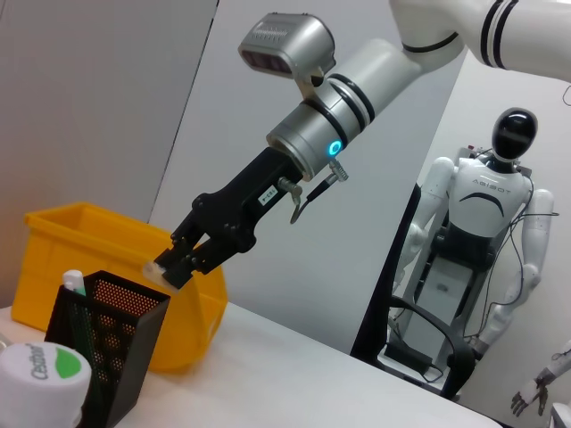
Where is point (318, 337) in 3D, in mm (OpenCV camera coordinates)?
(65, 203, 906)

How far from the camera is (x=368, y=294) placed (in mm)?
891

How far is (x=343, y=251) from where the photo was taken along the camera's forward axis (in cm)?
88.8

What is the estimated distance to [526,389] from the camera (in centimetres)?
231.4

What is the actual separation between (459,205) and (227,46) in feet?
5.46

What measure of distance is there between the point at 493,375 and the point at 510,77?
1.43 metres

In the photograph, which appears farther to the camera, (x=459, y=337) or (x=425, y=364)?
(x=425, y=364)

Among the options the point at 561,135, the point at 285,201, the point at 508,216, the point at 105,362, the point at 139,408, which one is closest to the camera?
the point at 105,362

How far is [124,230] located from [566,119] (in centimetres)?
236.9

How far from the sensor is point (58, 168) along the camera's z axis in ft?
2.17

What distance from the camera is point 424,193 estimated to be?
91.72 inches

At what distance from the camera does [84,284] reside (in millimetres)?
473

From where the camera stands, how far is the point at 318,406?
2.066 feet

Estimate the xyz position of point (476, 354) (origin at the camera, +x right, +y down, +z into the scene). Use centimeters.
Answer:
(82.3, 57.7, 228.0)

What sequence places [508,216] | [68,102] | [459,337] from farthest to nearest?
1. [508,216]
2. [459,337]
3. [68,102]

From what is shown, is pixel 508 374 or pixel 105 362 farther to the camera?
pixel 508 374

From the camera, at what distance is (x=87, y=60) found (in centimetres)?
63.9

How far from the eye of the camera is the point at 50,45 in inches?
22.71

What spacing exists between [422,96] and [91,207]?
20.25 inches

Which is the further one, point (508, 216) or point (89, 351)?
point (508, 216)

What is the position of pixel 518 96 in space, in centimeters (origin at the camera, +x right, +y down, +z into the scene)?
(109.1, -54.3, 249.6)

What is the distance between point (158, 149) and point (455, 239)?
176.9 centimetres

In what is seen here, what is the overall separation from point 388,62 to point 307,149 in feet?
0.40
